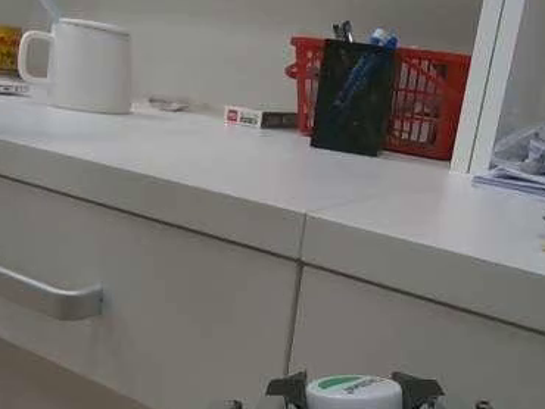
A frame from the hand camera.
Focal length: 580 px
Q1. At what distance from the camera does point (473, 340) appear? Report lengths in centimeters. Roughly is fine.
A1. ~26 cm.

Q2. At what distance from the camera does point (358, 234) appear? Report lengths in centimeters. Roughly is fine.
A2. ~29 cm.

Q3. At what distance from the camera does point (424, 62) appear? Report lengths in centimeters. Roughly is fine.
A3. ~69 cm.

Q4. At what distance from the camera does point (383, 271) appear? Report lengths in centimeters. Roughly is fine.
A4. ~28 cm.

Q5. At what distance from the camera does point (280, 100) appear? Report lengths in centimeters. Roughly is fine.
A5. ~97 cm.

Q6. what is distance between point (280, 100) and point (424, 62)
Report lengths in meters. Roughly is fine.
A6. ~0.33 m.

